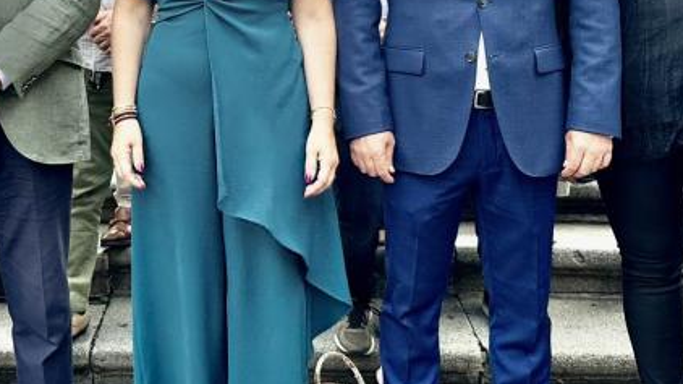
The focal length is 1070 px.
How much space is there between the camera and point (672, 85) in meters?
3.21

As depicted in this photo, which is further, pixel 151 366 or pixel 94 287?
pixel 94 287

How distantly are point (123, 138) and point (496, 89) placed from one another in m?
1.08

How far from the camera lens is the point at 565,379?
4.52 metres

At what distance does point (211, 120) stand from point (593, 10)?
1139mm

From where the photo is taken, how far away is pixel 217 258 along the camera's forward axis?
123 inches

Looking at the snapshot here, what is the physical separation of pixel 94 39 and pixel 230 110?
146 centimetres

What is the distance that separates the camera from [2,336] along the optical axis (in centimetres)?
446

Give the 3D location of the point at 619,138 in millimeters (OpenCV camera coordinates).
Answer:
(790, -158, 3173)

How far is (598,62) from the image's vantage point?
10.2 ft

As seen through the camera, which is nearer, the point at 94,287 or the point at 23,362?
the point at 23,362

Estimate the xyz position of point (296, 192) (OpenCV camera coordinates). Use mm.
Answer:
(-131, -1, 3084)

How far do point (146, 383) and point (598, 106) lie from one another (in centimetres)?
155

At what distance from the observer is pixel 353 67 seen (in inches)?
123

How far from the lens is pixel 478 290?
200 inches

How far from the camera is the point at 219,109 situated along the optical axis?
3.00 metres

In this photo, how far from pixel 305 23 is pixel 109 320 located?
206 cm

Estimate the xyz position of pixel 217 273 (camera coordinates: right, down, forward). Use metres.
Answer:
(-0.36, 0.24, 3.13)

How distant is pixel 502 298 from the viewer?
3280 millimetres

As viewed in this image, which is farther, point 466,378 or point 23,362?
point 466,378

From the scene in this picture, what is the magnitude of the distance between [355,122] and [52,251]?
3.41 feet
